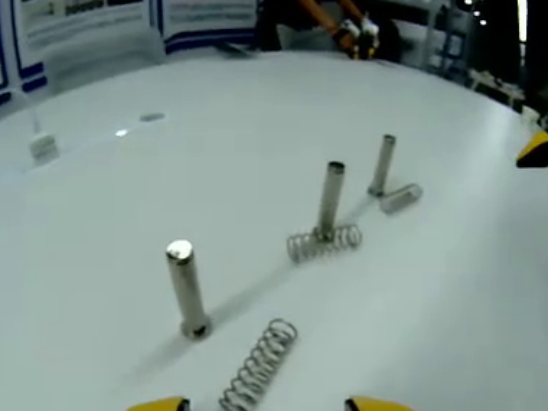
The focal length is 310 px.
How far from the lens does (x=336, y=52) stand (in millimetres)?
1584

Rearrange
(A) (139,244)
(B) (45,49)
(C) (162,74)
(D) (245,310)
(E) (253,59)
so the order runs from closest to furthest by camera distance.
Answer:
(D) (245,310) < (A) (139,244) < (C) (162,74) < (E) (253,59) < (B) (45,49)

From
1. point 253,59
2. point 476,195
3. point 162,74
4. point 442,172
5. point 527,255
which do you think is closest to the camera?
point 527,255

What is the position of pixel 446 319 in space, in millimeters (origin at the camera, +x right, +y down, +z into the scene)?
(112, 68, 164)

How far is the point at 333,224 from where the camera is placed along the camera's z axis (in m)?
0.214

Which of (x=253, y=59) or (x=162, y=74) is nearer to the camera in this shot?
(x=162, y=74)

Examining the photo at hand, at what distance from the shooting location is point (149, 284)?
0.571 ft

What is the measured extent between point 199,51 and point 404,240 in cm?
245.9

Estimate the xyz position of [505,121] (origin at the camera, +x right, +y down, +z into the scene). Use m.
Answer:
(0.777, -0.323, 0.797)

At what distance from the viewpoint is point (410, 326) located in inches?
6.27

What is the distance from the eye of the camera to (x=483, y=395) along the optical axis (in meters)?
0.118

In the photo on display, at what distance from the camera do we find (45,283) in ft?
0.543

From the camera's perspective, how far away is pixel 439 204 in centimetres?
27.7

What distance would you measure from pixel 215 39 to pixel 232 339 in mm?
2603

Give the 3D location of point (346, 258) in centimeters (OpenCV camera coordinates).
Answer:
(5.0, 3.6, 20.4)

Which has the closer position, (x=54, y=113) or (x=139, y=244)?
(x=139, y=244)

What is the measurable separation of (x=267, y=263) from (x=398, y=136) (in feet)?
1.098

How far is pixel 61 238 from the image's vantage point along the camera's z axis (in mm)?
204

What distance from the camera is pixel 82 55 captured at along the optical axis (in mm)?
756

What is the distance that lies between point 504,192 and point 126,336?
0.442 metres

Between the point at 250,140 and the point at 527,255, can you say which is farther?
the point at 250,140

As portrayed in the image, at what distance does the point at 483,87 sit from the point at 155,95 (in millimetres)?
5613

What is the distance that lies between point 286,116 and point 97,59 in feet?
2.508
